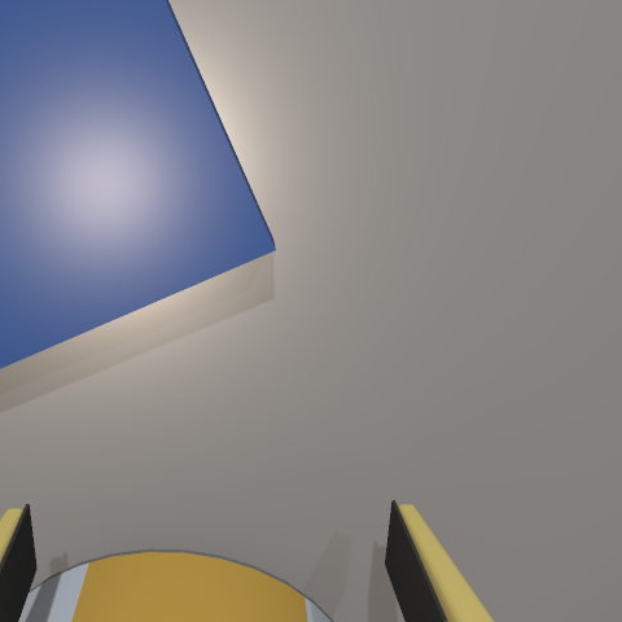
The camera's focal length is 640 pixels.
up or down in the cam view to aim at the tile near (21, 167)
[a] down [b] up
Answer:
b
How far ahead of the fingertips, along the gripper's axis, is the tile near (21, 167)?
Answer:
7 mm.
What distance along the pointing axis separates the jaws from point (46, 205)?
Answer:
7 mm.
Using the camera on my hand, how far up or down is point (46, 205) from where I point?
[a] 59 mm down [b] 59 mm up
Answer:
b
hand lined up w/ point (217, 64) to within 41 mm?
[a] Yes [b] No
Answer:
b
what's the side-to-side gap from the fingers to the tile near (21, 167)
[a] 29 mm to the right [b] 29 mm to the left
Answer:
b
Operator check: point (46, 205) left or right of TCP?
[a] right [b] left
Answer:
b
